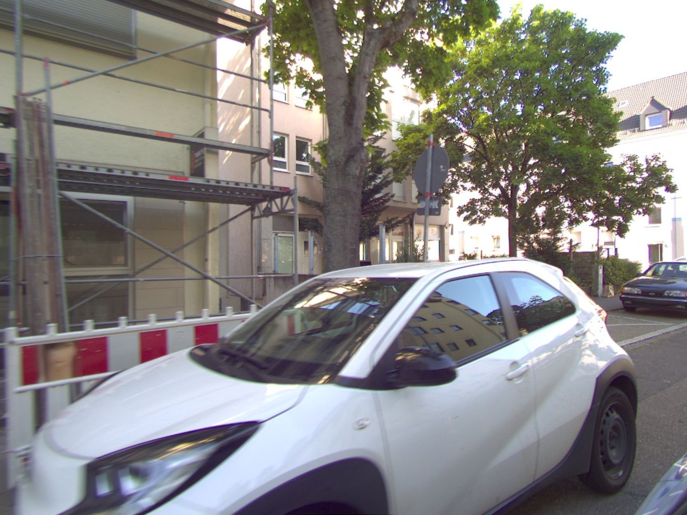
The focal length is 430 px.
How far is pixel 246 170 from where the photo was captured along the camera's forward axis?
56.1ft

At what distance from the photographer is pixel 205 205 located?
7.03m

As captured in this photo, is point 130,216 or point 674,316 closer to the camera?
point 130,216

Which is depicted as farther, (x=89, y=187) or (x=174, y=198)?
(x=174, y=198)

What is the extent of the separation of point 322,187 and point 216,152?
11010 millimetres

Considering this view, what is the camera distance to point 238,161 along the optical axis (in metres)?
17.6

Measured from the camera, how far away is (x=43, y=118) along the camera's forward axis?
5028 mm

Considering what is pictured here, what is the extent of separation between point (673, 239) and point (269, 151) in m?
37.1

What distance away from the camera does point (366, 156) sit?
599cm

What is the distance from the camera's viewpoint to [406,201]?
2017 cm

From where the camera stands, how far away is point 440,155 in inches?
207

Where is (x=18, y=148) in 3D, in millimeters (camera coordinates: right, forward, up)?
(-3102, 4069, 997)

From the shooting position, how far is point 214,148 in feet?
20.6

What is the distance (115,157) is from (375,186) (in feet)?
34.7

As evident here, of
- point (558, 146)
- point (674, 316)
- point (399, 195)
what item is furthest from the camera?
point (399, 195)

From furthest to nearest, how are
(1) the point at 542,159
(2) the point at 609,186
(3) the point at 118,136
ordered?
(1) the point at 542,159, (2) the point at 609,186, (3) the point at 118,136

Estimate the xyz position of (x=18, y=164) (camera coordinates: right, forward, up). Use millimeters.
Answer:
(-3089, 4050, 849)

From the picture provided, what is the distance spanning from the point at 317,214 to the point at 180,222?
37.5ft

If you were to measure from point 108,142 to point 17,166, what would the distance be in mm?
2386

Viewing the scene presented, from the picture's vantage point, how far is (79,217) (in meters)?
6.12

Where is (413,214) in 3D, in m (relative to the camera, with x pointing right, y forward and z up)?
(3.60, 21.91, 2.14)

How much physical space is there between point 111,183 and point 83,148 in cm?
128

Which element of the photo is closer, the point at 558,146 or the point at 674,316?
the point at 674,316
